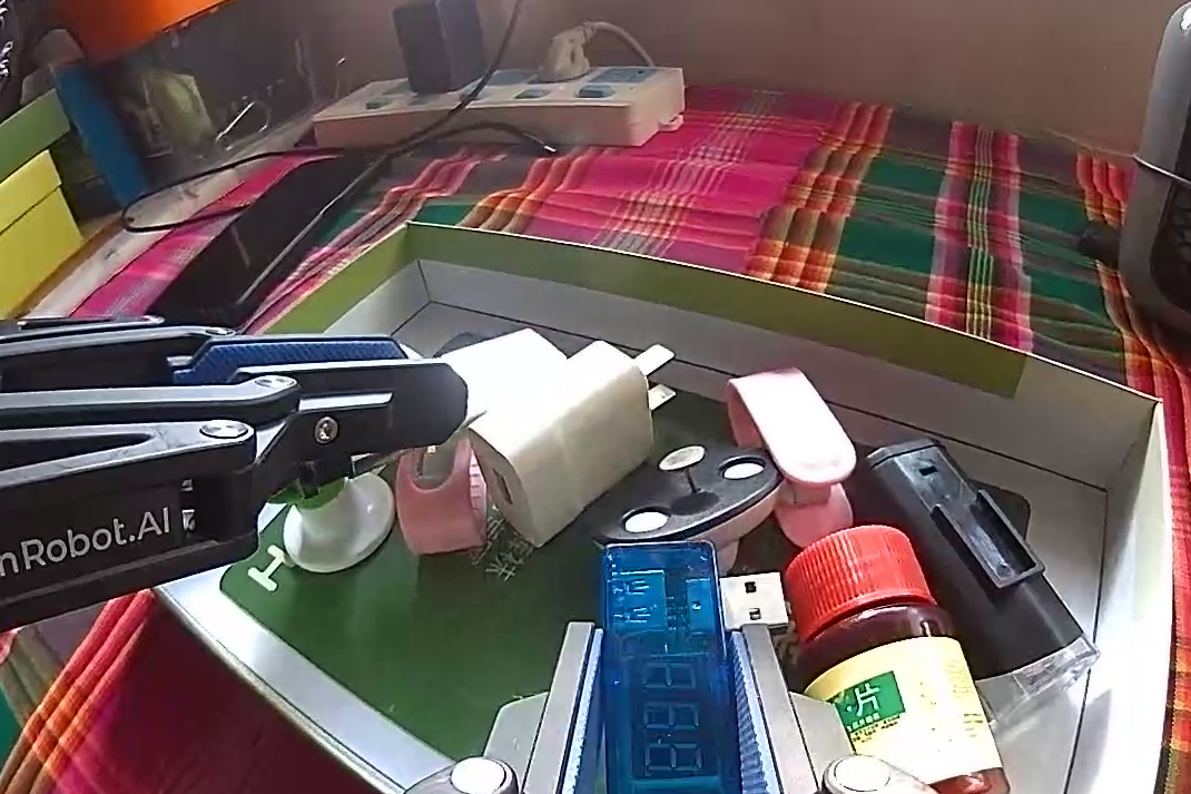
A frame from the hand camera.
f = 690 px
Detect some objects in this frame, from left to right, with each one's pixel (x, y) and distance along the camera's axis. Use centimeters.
black plastic device: [233, 276]; 26.7 cm
white suction cup: [336, 535]; 16.2 cm
pink plastic clip: [441, 498]; 15.2 cm
white power adapter: [544, 453]; 14.4 cm
white power adapter: [566, 58]; 34.9 cm
white power strip: [619, 105]; 31.8 cm
black oval device: [718, 492]; 14.2 cm
pink plastic clip: [779, 412]; 15.5 cm
brown bottle red cap: [843, 572]; 12.1 cm
black plastic device: [977, 565]; 12.4 cm

